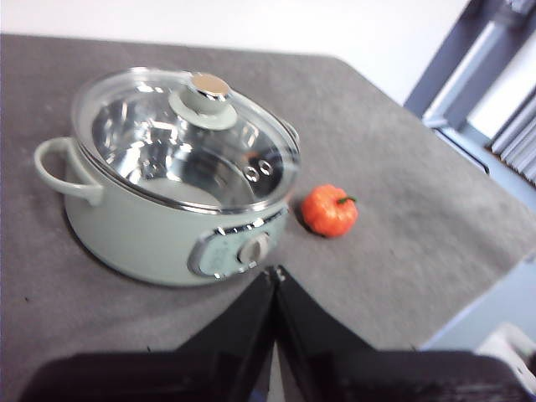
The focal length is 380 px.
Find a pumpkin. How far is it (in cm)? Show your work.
Position in the image: (331, 212)
Edges: (307, 194), (350, 229)
Apparent span = √((350 - 307)² + (229 - 194)²) = 55 px
Actual span ≈ 8.2 cm
Depth = focal length · actual span / apparent span = 380 · 8.2 / 55 = 56.7 cm
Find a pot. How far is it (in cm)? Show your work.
Position in the image: (152, 227)
Edges: (71, 115), (274, 242)
Apparent span = √((274 - 71)² + (242 - 115)²) = 239 px
Actual span ≈ 23.3 cm
Depth = focal length · actual span / apparent span = 380 · 23.3 / 239 = 37.0 cm
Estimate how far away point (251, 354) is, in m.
0.09
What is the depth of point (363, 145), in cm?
83.1
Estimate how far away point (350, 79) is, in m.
1.11
